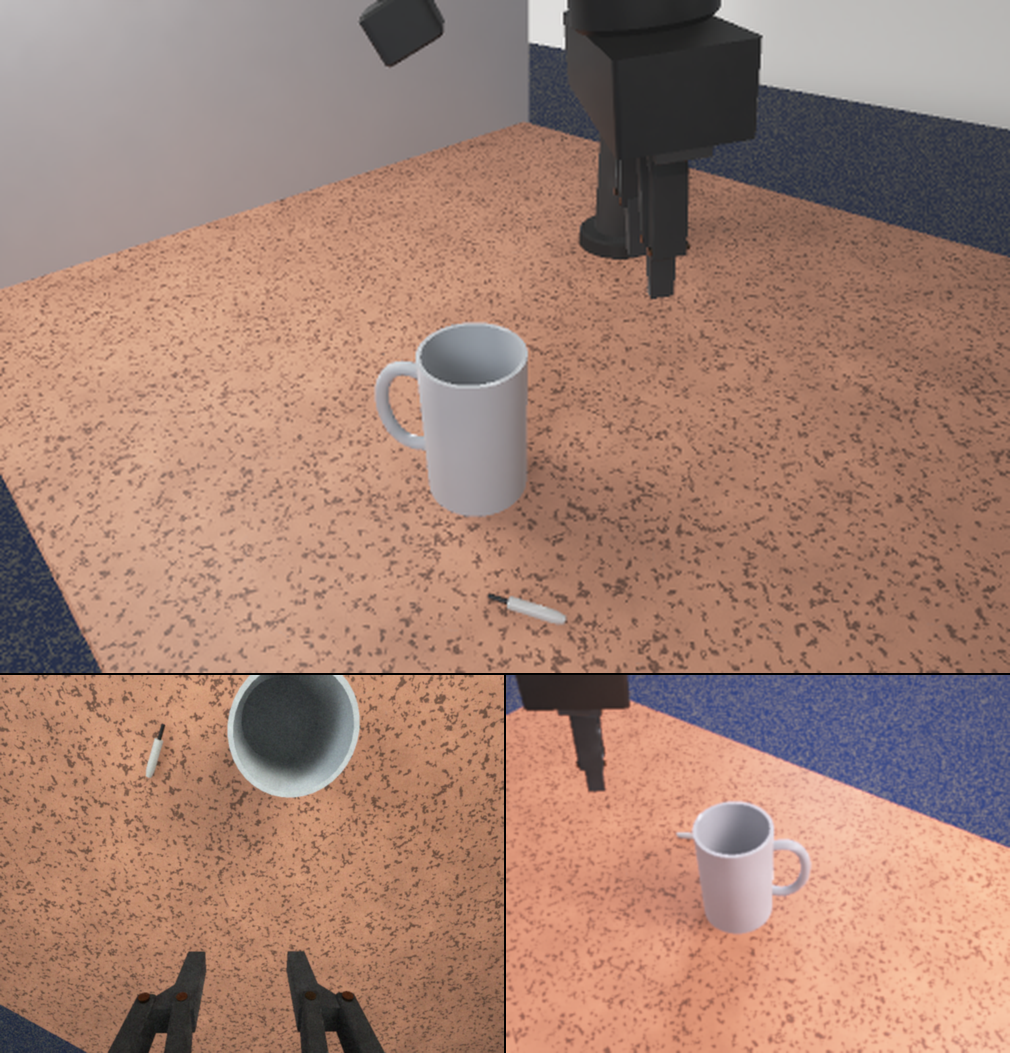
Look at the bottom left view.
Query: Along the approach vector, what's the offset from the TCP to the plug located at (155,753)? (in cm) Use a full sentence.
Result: Measured along the approach axis, the fingertips are short of the plug located at (155,753) by 16.7 cm.
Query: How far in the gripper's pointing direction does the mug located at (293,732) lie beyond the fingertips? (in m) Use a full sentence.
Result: The gripper's remaining advance to be level with the mug located at (293,732) is 0.165 m.
